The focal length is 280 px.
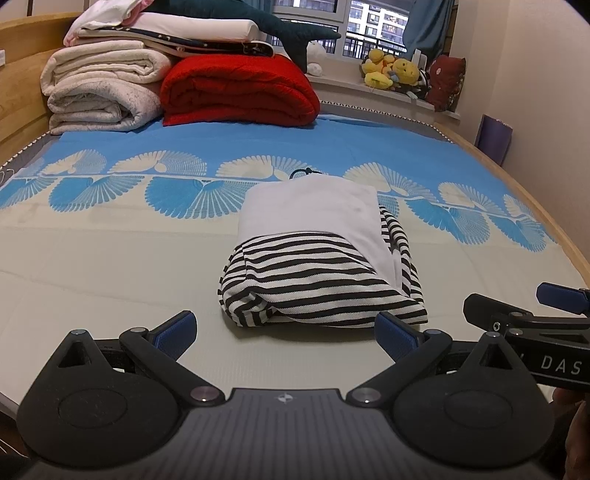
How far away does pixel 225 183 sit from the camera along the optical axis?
22.80 inches

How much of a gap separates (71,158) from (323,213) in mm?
798

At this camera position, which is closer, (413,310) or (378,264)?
(413,310)

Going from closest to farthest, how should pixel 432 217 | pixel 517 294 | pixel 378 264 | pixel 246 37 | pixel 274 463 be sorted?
pixel 274 463, pixel 378 264, pixel 517 294, pixel 432 217, pixel 246 37

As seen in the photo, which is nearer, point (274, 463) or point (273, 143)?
point (274, 463)

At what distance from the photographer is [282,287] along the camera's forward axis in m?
0.282

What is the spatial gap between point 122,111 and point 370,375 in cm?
106.4

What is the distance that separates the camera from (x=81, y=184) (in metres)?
0.530

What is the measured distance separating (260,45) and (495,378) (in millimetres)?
1094

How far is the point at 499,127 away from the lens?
3.504 ft

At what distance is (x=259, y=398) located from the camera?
5.8 cm

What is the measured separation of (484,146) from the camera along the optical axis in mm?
1173

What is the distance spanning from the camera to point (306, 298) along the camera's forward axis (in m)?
0.285

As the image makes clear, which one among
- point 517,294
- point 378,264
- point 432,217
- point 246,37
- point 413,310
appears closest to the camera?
point 413,310

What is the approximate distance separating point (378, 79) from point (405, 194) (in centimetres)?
100.5

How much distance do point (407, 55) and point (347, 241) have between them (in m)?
1.935

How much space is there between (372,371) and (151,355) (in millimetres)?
275

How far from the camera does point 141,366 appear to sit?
0.070 meters

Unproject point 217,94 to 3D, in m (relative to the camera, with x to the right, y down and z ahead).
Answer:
(-0.242, -0.514, 0.816)

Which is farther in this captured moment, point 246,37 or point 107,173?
point 246,37

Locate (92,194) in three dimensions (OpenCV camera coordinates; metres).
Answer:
(-0.447, -0.117, 0.503)

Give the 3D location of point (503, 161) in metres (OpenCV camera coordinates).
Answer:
(1.260, -0.491, 1.178)

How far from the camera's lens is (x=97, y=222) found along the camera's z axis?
0.436 meters
